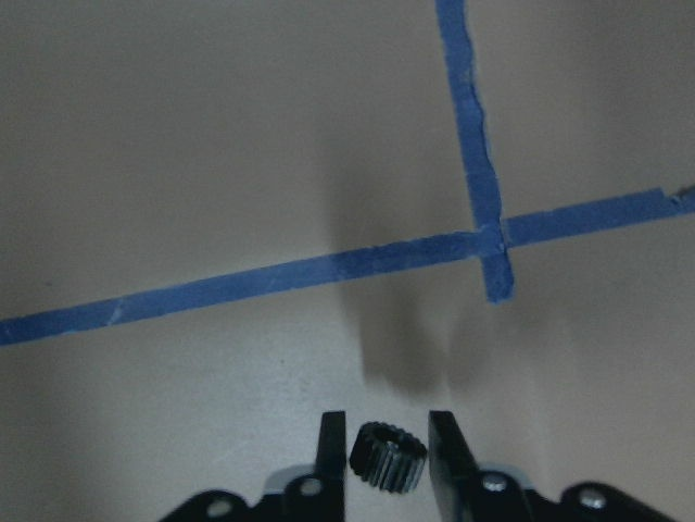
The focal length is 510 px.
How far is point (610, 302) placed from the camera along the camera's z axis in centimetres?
16.7

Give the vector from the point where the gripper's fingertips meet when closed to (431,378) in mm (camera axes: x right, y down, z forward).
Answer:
(17, -16, 18)

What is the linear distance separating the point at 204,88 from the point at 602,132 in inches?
5.21

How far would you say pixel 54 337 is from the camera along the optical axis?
19.5 cm

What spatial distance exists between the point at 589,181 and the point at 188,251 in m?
0.139

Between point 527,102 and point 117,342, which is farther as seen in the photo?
point 117,342

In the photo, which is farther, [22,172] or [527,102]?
[22,172]

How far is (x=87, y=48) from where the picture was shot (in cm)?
17.7

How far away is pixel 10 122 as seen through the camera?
0.185 meters

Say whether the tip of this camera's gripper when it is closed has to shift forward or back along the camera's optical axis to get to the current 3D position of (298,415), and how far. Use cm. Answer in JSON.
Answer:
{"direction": "forward", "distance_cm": 2.6}

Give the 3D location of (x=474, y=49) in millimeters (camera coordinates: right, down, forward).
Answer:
(40, -68, 161)

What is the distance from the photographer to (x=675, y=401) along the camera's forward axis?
169mm

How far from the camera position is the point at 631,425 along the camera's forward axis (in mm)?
172

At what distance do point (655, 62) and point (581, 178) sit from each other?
41 mm

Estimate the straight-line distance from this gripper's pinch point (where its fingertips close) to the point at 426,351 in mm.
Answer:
34

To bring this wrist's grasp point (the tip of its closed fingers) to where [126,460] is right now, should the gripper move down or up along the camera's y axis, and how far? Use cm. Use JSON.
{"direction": "down", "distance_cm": 2.1}

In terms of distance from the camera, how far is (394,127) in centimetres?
16.8

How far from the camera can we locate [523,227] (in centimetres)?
16.7

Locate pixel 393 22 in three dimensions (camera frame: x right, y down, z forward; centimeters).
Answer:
(1.4, -7.7, 16.3)

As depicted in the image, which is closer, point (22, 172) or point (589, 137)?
point (589, 137)

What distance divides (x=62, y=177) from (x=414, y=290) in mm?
135

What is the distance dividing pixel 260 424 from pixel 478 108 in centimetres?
13.6

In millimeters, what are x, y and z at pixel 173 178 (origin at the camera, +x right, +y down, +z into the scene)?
(-63, -29, 180)

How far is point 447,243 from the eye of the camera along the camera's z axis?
0.561ft

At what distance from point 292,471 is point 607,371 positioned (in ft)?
0.387
